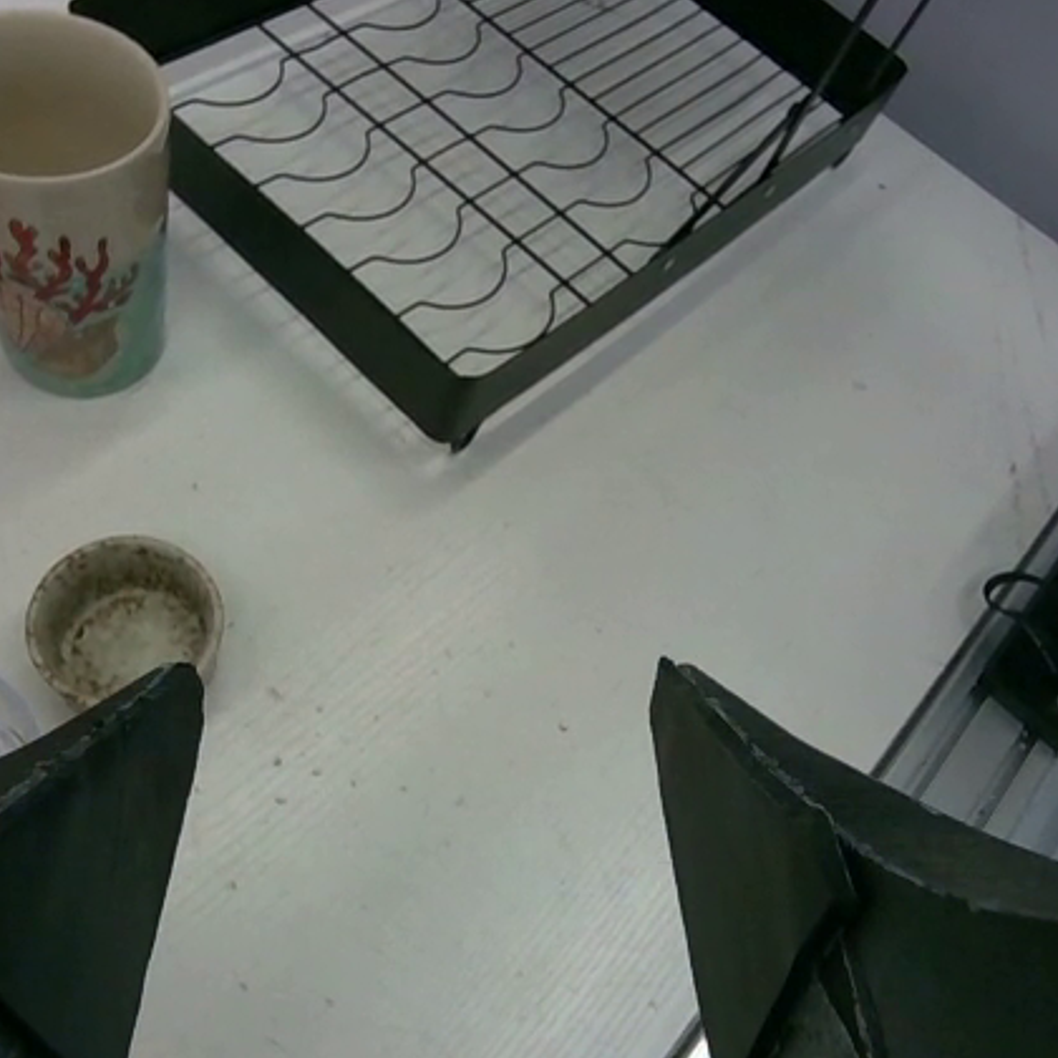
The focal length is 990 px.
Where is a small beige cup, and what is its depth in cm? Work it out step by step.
Location: (124, 618)
Opposite edges: (27, 640), (218, 593)
Span in pixels = √((218 - 27)² + (640 - 593)²) = 197 px
Physical span ≈ 7.3 cm
Distance = focal length × physical span / span in pixels = 990 × 7.3 / 197 = 36.7 cm
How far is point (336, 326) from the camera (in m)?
0.468
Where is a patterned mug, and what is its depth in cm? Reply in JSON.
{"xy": [54, 190], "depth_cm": 34.0}
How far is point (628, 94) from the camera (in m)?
0.613
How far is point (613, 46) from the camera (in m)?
0.633
